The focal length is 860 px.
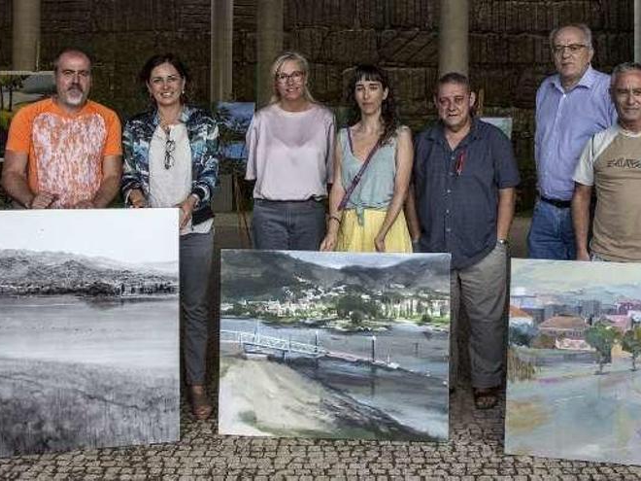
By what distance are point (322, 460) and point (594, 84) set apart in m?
2.28

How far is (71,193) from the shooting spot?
403 centimetres

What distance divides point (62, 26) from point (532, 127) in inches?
503

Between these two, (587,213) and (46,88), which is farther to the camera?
(46,88)

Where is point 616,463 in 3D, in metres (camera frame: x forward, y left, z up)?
(3.71, -1.27, -0.96)

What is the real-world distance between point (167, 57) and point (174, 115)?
28 cm

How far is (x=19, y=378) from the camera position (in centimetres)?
370

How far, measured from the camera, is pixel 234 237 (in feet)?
41.2

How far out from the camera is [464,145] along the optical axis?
4280mm

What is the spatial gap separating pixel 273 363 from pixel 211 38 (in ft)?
58.3

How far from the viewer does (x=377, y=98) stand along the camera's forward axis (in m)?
4.17

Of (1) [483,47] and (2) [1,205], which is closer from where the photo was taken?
(2) [1,205]

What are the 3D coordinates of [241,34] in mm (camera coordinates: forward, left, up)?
(22444, 2080, 5409)

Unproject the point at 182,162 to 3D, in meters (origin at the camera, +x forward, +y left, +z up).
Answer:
(4.18, 0.68, 0.38)

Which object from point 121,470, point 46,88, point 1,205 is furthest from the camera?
point 1,205

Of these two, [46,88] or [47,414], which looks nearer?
[47,414]

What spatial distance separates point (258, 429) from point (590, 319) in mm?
1574

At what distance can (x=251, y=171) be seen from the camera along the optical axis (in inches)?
172

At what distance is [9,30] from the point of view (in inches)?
900

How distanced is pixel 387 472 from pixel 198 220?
1.53 meters

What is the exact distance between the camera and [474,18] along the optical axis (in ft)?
74.7

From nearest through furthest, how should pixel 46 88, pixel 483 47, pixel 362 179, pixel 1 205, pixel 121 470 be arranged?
1. pixel 121 470
2. pixel 362 179
3. pixel 46 88
4. pixel 1 205
5. pixel 483 47

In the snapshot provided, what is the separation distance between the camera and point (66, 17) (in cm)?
2291
